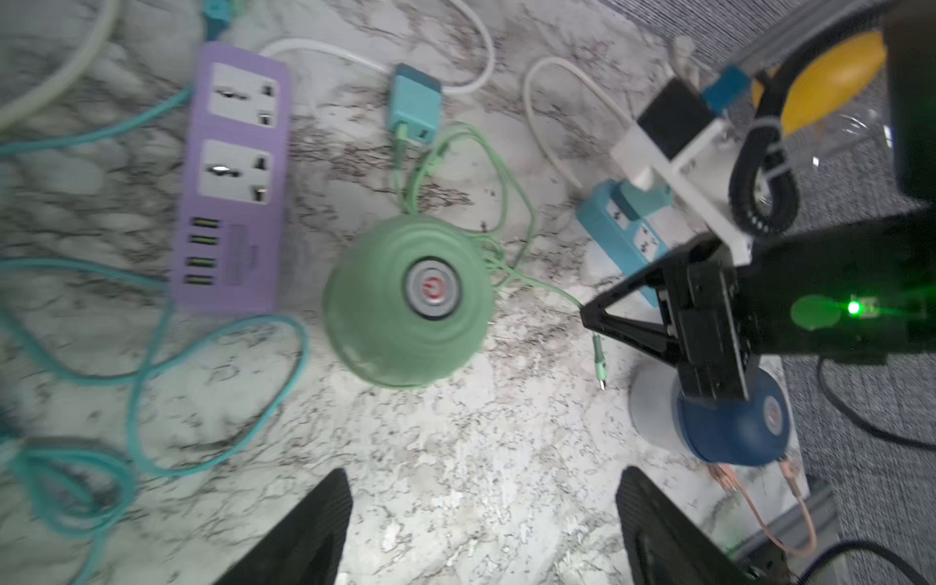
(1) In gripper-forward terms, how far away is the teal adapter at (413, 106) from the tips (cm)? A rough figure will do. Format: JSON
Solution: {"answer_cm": 24}
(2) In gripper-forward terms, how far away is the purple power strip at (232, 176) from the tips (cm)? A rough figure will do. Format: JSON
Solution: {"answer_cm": 14}
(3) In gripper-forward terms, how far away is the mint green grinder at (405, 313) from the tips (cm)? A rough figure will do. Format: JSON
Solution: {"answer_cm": 6}
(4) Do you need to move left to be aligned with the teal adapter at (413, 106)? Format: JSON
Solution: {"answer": true}
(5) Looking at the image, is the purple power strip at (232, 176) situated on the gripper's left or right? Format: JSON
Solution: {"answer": "left"}
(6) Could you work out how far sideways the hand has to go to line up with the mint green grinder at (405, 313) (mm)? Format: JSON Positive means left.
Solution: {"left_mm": 31}
